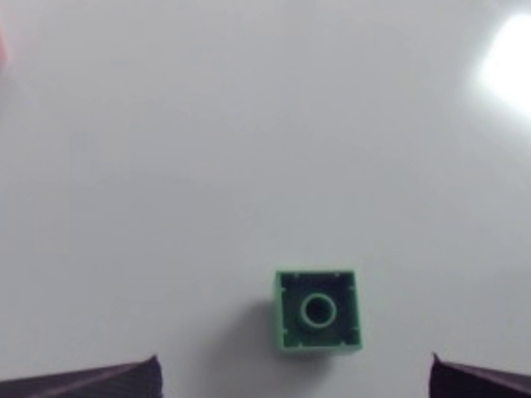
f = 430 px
- open gripper how much for the green brick seen at (318, 328), in cm? Return JSON.
- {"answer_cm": 3.3}
